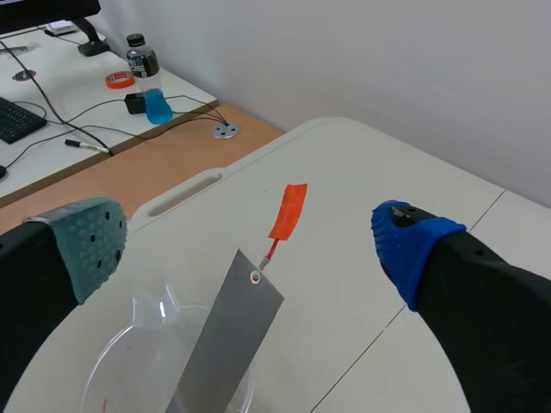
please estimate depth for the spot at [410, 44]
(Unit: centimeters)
53.1cm

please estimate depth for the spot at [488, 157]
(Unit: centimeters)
53.3cm

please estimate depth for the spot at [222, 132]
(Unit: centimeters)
90.2cm

